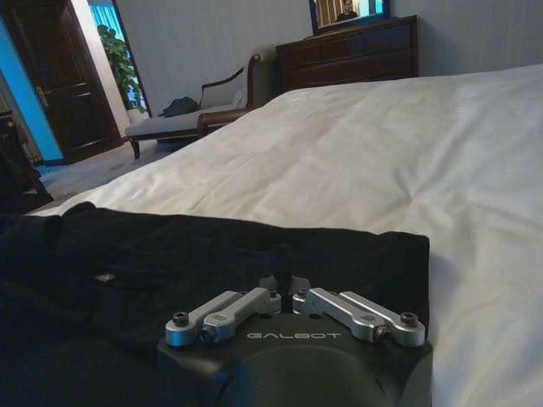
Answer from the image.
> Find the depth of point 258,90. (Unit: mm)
I'd say 3095 millimetres.
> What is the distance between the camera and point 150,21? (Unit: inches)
It's roughly 152.9 inches from the lens.
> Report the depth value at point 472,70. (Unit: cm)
Close to 290.4 centimetres.
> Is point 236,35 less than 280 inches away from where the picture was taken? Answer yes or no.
Yes
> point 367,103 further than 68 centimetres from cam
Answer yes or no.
Yes
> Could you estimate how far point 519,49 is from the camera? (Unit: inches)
107.7 inches, roughly.
